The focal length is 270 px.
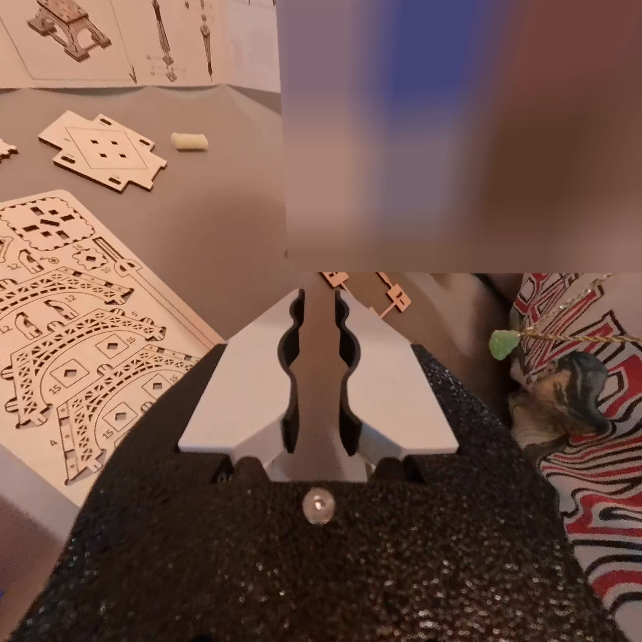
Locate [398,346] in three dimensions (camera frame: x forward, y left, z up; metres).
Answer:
(0.095, -0.027, -0.009)

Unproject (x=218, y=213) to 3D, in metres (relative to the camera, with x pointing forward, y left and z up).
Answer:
(0.205, 0.078, 0.082)

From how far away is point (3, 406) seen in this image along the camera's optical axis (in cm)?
10.5

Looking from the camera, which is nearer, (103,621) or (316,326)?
(103,621)

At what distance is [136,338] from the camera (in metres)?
0.140

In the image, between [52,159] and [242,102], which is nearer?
[52,159]

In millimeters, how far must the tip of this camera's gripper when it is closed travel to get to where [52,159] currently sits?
175

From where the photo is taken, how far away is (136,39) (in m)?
0.199

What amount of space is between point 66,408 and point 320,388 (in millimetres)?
131

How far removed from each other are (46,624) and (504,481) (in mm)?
83

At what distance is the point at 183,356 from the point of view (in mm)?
148

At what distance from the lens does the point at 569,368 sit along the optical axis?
22.6 centimetres

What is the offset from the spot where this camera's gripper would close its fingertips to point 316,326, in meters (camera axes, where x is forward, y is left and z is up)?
(0.058, 0.004, -0.019)

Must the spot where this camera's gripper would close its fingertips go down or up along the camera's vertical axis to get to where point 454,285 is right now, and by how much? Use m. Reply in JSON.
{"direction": "up", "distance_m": 0.035}

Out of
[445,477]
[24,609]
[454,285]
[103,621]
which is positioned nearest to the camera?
[103,621]

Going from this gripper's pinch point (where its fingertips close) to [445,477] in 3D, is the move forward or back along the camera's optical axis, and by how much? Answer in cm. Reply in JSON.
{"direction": "back", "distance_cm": 9.5}

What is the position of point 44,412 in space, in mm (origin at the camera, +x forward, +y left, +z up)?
(112, 115, -38)

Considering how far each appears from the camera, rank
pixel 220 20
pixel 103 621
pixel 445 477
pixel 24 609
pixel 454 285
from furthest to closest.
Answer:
pixel 454 285 → pixel 220 20 → pixel 24 609 → pixel 445 477 → pixel 103 621

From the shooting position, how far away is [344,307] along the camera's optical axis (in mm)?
119

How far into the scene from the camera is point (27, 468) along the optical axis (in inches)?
4.04

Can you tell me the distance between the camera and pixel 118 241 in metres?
0.155

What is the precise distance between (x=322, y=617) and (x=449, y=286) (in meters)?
0.374

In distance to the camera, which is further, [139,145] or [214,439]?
[139,145]

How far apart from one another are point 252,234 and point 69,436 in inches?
6.44

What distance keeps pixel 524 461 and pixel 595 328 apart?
0.240 meters

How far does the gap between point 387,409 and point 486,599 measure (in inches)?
1.48

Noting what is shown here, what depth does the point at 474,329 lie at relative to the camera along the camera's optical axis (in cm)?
34.7
